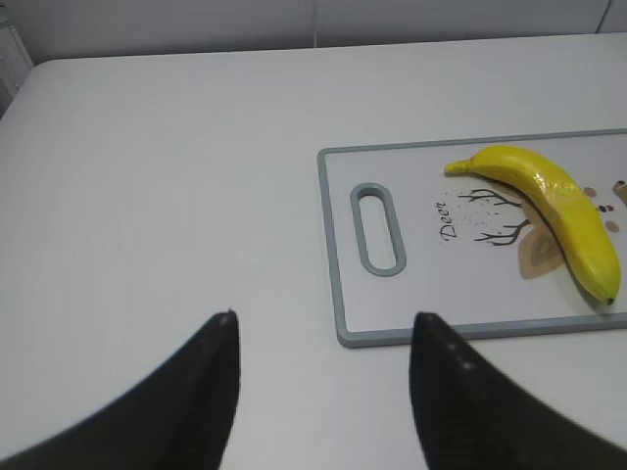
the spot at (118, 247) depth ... 17 in
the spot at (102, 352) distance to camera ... 15 in
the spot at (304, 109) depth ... 23 in
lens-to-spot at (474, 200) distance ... 18 in
